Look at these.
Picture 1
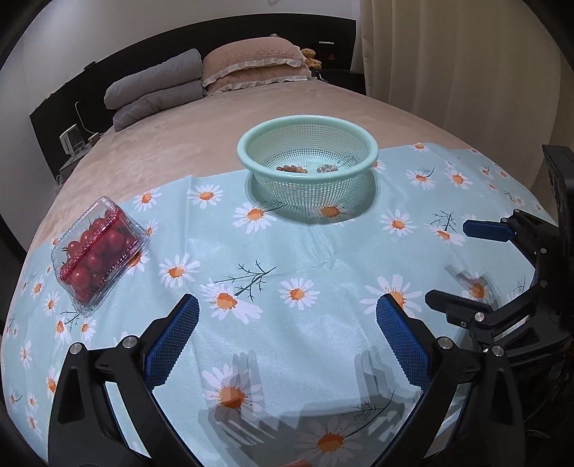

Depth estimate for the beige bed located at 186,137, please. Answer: I'd say 55.3 cm.
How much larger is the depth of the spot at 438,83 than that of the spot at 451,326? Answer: That's about 65.1 cm.
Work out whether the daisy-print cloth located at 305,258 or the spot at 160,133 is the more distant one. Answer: Farther: the spot at 160,133
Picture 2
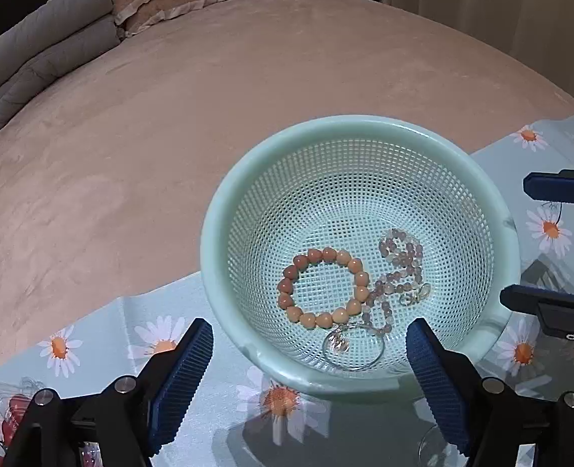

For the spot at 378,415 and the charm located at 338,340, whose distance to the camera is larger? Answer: The charm located at 338,340, I'd say.
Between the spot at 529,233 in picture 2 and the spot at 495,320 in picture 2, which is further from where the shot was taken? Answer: The spot at 529,233 in picture 2 is farther.
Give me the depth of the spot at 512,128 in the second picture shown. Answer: Roughly 32.2 cm from the viewpoint.
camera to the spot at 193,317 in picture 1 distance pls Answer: 10.4 cm.
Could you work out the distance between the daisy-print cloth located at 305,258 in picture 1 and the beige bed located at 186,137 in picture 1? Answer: About 53.2 cm.
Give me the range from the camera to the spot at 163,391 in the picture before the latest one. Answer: 14.5 cm.
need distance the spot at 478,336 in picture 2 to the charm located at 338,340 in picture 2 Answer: Somewhere around 10.6 cm.
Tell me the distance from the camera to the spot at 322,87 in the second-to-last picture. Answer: Approximately 94.2 cm.
